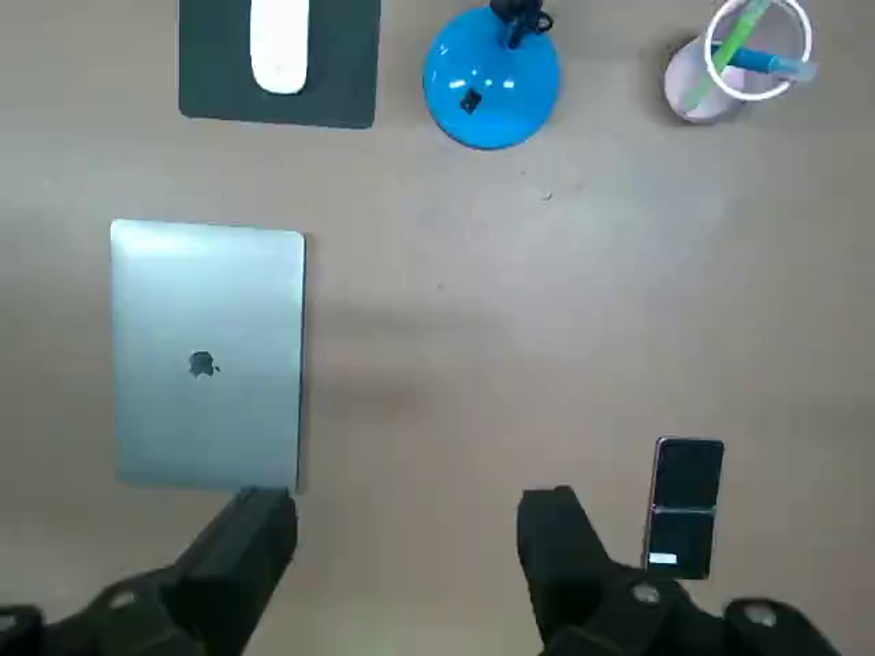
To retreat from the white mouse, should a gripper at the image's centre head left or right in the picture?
Right.

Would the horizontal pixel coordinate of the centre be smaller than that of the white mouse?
No.

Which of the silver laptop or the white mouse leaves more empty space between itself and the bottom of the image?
The white mouse.

